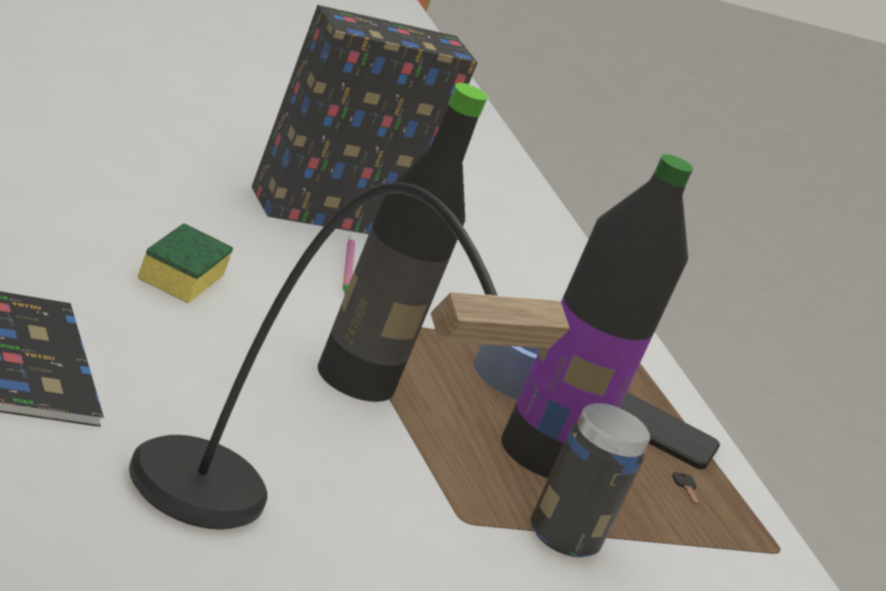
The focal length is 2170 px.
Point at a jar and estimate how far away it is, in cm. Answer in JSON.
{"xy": [590, 480], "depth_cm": 182.1}
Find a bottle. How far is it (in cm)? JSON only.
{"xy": [604, 316], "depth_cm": 189.8}
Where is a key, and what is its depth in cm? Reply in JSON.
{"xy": [686, 484], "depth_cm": 204.9}
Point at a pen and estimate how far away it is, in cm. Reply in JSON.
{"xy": [349, 261], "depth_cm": 220.0}
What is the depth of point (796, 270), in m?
5.31
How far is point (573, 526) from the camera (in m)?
1.84
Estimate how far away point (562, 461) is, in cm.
183.9
